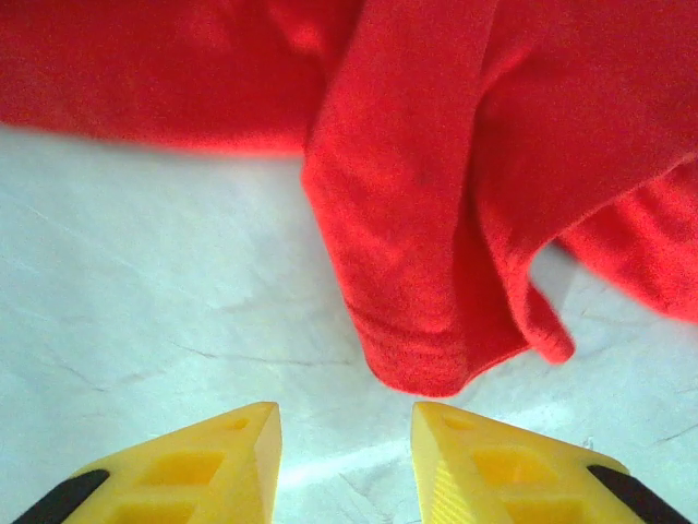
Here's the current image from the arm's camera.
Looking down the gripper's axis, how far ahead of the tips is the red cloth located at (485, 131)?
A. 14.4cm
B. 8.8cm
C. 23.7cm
B
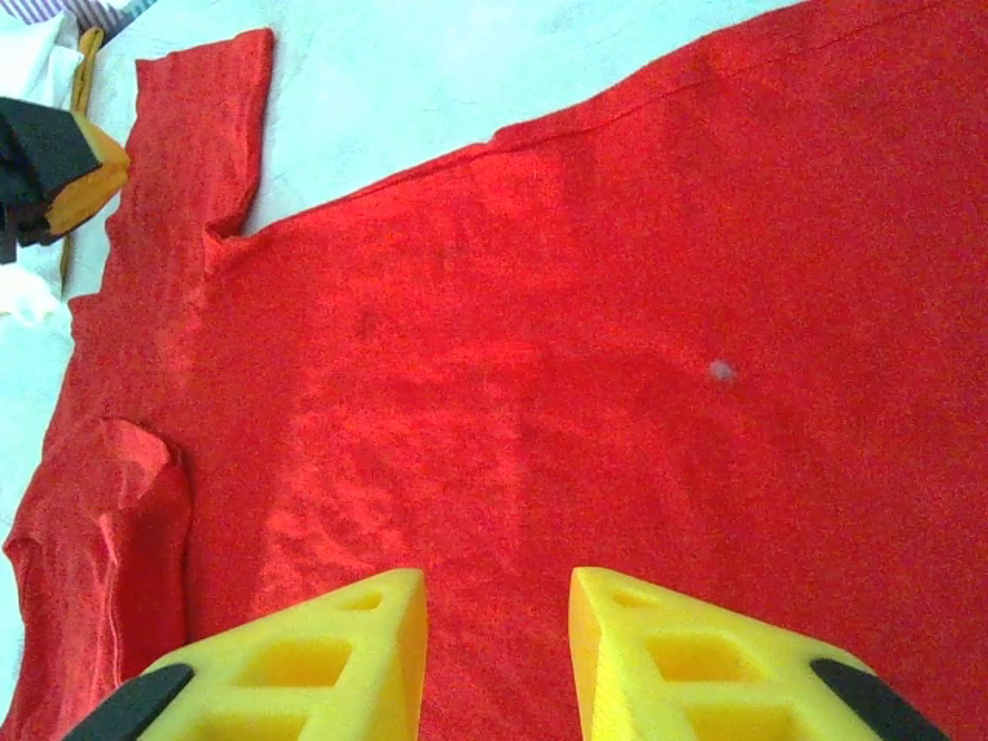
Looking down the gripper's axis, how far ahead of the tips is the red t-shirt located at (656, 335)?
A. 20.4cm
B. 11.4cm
B
